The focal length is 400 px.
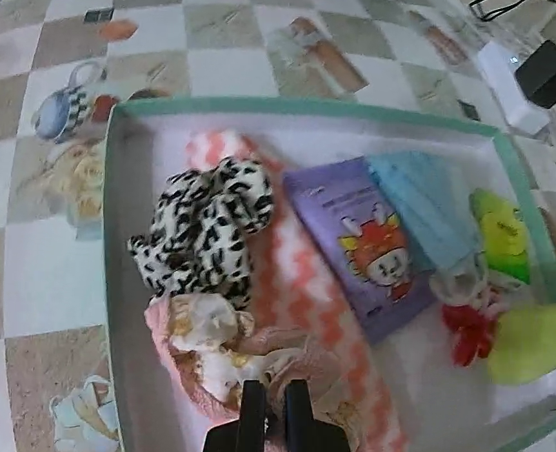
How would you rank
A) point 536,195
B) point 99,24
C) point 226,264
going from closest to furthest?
point 226,264 → point 99,24 → point 536,195

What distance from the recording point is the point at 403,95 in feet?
1.05

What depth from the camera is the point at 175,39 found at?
288 millimetres

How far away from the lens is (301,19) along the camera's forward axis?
335 millimetres

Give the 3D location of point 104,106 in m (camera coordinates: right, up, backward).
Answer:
(-0.117, 0.086, -0.246)

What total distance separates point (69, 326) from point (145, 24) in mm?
248

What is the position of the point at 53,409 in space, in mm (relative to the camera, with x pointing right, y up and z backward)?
(-114, -88, -160)

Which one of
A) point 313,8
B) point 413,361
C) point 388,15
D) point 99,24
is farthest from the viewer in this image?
point 388,15

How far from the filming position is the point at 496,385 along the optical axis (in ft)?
0.73

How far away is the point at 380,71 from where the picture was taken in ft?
1.07

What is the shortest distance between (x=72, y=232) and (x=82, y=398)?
0.09 metres

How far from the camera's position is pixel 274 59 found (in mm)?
299

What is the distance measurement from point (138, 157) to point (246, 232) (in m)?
0.10

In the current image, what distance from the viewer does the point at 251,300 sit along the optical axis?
0.617ft

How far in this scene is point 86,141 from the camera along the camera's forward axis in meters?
0.23

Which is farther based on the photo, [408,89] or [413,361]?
[408,89]

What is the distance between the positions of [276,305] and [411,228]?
9.4 cm

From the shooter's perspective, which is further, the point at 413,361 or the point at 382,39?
the point at 382,39

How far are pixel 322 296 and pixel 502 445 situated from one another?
166 millimetres

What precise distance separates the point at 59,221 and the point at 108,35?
0.566 ft

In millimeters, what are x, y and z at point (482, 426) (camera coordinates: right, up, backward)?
(135, -123, -207)

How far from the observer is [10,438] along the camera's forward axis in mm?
146

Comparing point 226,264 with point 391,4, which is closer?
point 226,264
